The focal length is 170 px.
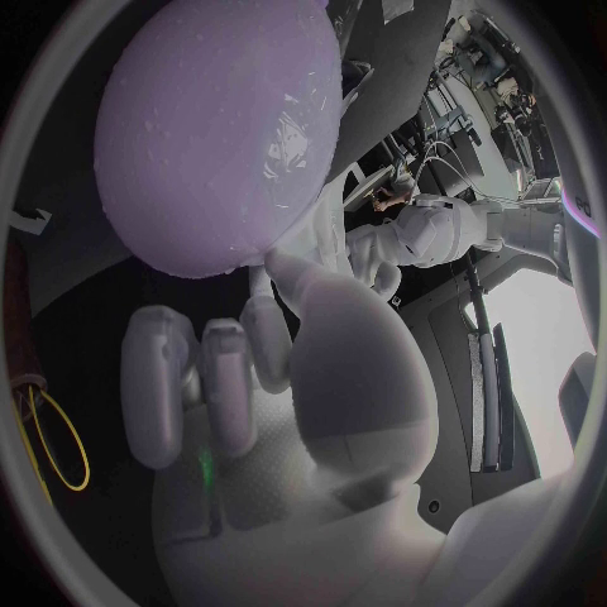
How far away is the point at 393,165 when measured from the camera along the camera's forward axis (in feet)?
3.782

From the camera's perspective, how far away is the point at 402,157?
0.933 m

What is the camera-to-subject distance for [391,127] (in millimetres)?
399
